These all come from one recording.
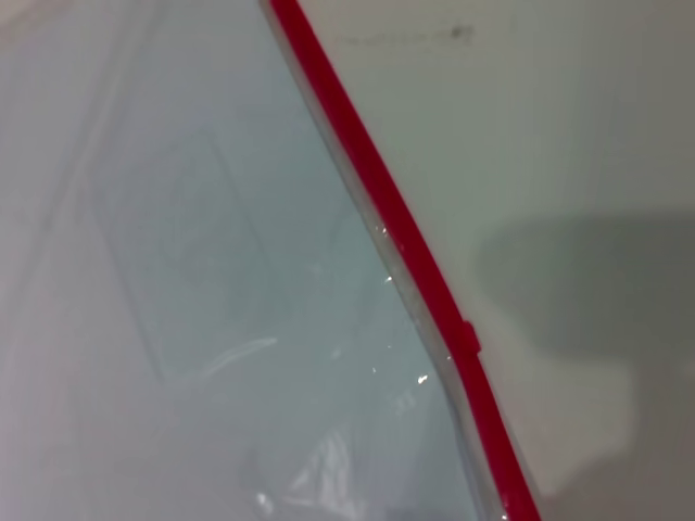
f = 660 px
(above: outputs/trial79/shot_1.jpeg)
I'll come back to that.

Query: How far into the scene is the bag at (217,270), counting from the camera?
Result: 278 mm
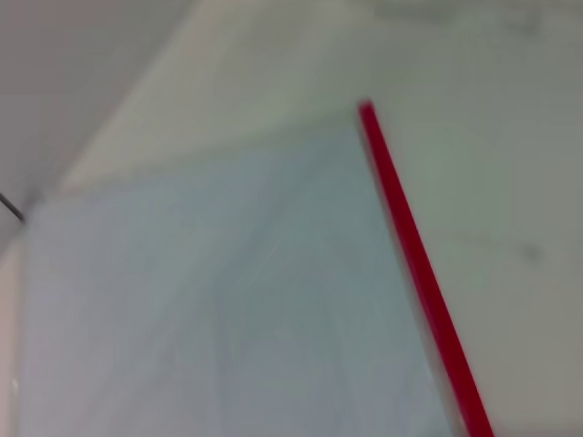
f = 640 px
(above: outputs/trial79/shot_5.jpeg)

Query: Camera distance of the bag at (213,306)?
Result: 349 mm
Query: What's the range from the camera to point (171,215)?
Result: 387 mm
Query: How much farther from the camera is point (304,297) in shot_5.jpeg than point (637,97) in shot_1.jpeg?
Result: 100 mm
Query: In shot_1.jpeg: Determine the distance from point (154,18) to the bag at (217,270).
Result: 127 mm
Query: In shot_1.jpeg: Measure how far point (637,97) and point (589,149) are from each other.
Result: 25 mm
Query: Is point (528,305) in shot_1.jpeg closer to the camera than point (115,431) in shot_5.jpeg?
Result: Yes
